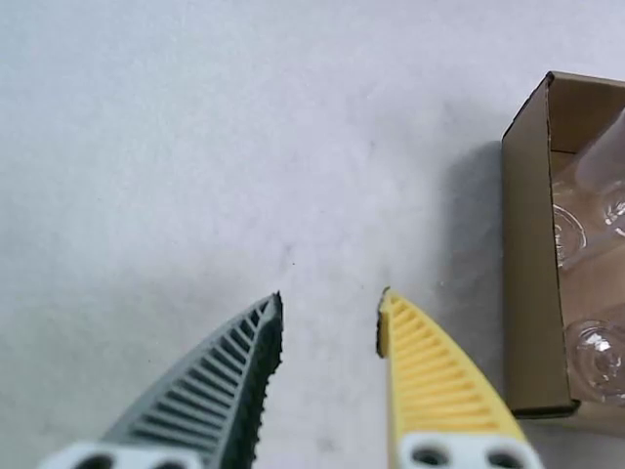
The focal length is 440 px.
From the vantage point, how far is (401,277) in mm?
220

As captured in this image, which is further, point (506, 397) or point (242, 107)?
point (242, 107)

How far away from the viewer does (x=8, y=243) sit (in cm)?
21.5

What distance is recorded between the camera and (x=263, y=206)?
0.766 feet

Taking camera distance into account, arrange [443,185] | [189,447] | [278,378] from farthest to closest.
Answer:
[443,185]
[278,378]
[189,447]

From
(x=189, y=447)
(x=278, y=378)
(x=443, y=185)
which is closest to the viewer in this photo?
(x=189, y=447)

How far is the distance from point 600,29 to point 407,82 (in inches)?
6.37

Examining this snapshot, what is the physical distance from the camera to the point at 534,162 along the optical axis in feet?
0.678

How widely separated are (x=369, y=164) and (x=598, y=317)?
0.137 meters

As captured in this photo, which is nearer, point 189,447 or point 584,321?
point 189,447

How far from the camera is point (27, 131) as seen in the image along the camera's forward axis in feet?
0.804

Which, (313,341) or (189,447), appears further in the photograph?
(313,341)

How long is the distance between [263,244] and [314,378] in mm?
70

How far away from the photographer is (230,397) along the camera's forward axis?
0.303ft

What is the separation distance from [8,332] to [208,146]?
13.2 centimetres

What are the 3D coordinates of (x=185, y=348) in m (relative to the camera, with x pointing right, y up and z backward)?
(-0.058, -0.051, -0.198)

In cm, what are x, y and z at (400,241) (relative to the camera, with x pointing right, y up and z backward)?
(4.5, -0.3, -22.9)

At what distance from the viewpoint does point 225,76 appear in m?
0.273

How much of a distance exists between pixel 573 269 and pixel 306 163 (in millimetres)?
150

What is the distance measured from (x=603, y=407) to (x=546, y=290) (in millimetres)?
45

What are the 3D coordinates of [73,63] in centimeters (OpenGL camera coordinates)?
(-14.6, 10.5, -26.9)

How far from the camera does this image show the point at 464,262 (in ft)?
0.741

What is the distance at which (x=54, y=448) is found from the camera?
177 millimetres
